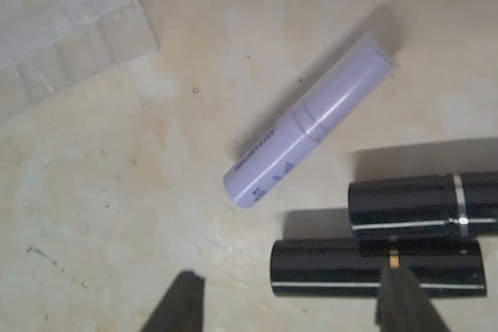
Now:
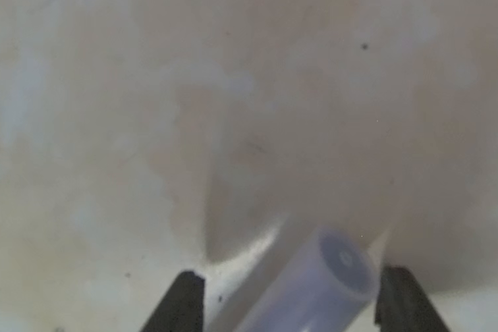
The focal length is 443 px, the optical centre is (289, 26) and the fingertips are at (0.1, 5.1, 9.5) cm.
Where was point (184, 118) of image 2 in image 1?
out of view
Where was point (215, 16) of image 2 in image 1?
out of view
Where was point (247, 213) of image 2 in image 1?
[329, 26]
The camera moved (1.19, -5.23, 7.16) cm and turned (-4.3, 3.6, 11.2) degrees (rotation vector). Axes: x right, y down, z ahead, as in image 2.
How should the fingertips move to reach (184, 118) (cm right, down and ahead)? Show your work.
In image 1: out of view, so can't triangulate
Depth by eye ~ 9.2 cm
Right of the camera = (x - centre x) * depth / focal length = (184 - 289) * 9.2 / 443 = -2.2 cm
Down from the camera = (y - centre y) * depth / focal length = (118 - 26) * 9.2 / 443 = 1.9 cm
From the fingertips = (right, down, depth) - fingertips = (-2.2, 1.9, 9.2) - (0.1, 5.1, 9.5) = (-2.3, -3.2, -0.3) cm
Would closing now pinch that exact spot? no
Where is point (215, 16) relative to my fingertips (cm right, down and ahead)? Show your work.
In image 1: out of view, so can't triangulate
Depth by eye ~ 8.6 cm
Right of the camera = (x - centre x) * depth / focal length = (215 - 289) * 8.6 / 443 = -1.4 cm
Down from the camera = (y - centre y) * depth / focal length = (16 - 26) * 8.6 / 443 = -0.2 cm
From the fingertips = (right, down, depth) - fingertips = (-1.4, -0.2, 8.6) - (0.1, 5.1, 9.5) = (-1.5, -5.3, -0.9) cm
Would closing now pinch that exact spot? no
